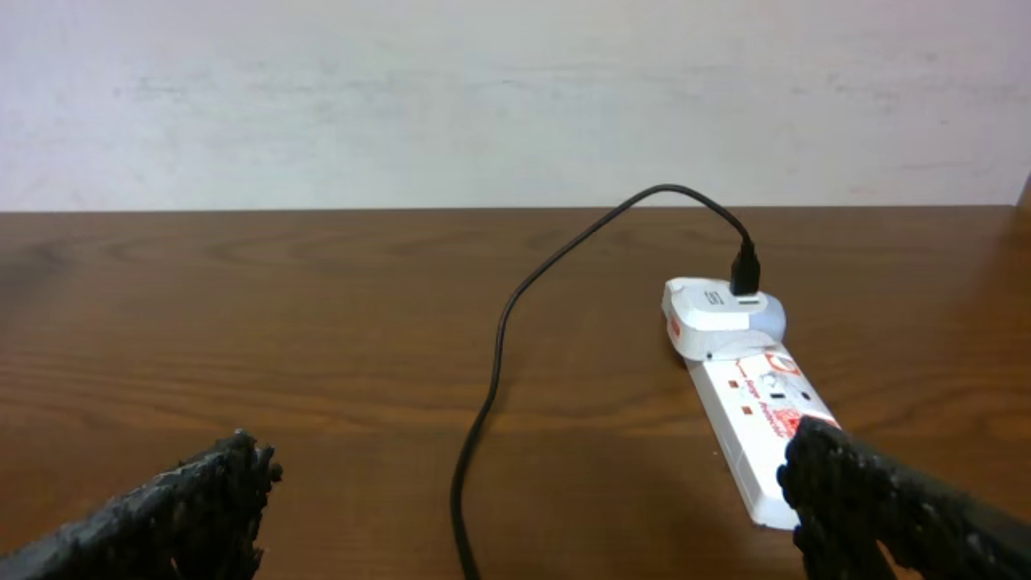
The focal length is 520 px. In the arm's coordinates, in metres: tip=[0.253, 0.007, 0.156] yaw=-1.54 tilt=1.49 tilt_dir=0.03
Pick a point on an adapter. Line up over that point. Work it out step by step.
Adapter: at (719, 314)
Going straight down, the gripper lands: below the image
Offset right in the image ≈ 0.127 m
Offset up in the image ≈ 0.212 m
Image right, in the arm's axes = (cos(yaw), sin(yaw)) = (cos(-1.54), sin(-1.54)) = (0.031, -1.000)
Image up, in the arm's axes = (-sin(yaw), cos(yaw)) = (1.000, 0.031)
Move = offset right · image right + offset up · image up = 0.127 · (0.031, -1.000) + 0.212 · (1.000, 0.031) = (0.216, -0.120) m
New position = tip + move = (0.253, 0.007) + (0.216, -0.120) = (0.469, -0.113) m
Distance to move = √(0.216² + (-0.120)²) = 0.247 m
Lined up to begin with (within 0.02 m)? 0.247 ≥ 0.02, so no
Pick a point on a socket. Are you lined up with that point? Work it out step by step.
Socket: at (757, 427)
Going straight down, the gripper lands: below the image
Offset right in the image ≈ 0.132 m
Offset up in the image ≈ 0.147 m
Image right, in the arm's axes = (cos(yaw), sin(yaw)) = (cos(-1.54), sin(-1.54)) = (0.031, -1.000)
Image up, in the arm's axes = (-sin(yaw), cos(yaw)) = (1.000, 0.031)
Move = offset right · image right + offset up · image up = 0.132 · (0.031, -1.000) + 0.147 · (1.000, 0.031) = (0.151, -0.127) m
New position = tip + move = (0.253, 0.007) + (0.151, -0.127) = (0.404, -0.120) m
Distance to move = √(0.151² + (-0.127)²) = 0.197 m
Lined up (within 0.02 m)? 0.197 ≥ 0.02, so no
